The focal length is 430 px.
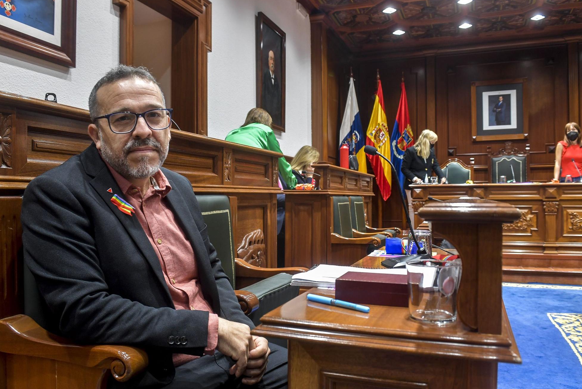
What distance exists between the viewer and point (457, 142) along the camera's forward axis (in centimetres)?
749

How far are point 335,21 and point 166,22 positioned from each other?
2805 mm

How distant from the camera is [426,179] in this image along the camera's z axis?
5.66 m

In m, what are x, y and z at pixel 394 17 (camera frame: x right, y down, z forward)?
(1.49, -2.54, 6.25)

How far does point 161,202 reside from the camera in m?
1.32

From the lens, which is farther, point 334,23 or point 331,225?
point 334,23

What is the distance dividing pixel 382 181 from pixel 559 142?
2.57 meters

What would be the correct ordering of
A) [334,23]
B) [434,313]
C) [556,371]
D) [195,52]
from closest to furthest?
[434,313]
[556,371]
[195,52]
[334,23]

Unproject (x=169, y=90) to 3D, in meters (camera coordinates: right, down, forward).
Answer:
(-1.05, -0.90, 3.75)

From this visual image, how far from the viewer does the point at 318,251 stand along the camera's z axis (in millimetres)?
3494

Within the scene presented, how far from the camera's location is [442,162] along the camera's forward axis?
7.57m

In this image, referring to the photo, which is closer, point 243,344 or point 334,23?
point 243,344

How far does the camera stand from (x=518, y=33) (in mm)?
6964

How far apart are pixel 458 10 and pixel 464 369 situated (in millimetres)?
6407

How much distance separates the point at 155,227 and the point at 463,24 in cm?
664

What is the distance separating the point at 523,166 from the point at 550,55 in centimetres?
202

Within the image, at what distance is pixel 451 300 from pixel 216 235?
1103 millimetres

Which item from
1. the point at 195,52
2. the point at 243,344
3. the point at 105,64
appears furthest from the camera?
the point at 195,52

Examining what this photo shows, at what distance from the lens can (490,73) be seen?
7.38 meters

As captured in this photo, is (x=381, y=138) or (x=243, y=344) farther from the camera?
(x=381, y=138)

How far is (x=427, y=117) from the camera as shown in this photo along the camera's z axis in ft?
24.8

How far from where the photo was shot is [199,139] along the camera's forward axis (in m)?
1.78

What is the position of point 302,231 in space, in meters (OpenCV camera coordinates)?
(0.09, 0.30, 3.54)
